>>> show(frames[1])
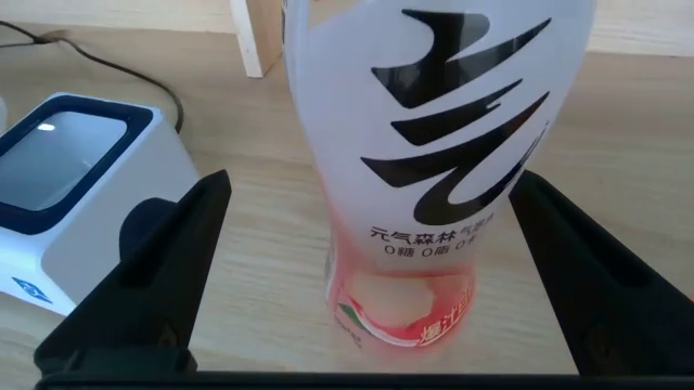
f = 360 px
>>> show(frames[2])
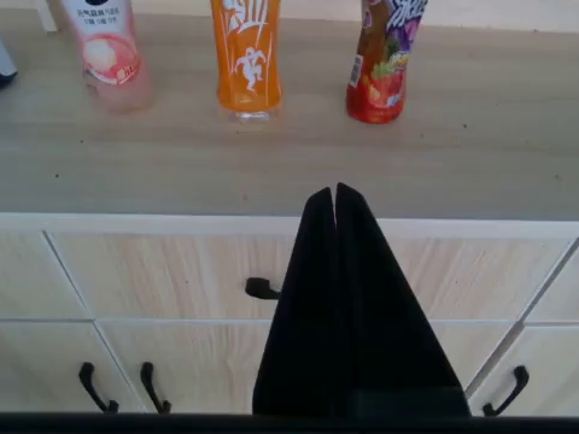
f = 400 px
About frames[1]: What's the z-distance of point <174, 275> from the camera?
About 8.1 centimeters

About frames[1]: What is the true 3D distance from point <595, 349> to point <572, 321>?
About 0.9 centimeters

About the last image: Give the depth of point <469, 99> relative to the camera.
About 43.1 centimeters

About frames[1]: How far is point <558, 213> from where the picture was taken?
About 9.5 centimeters

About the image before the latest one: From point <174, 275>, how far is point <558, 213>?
About 9.8 centimeters

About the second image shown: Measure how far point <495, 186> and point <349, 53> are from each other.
About 26.5 centimeters

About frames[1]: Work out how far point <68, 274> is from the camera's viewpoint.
About 16.2 centimeters

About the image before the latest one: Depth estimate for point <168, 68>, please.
About 35.4 centimeters

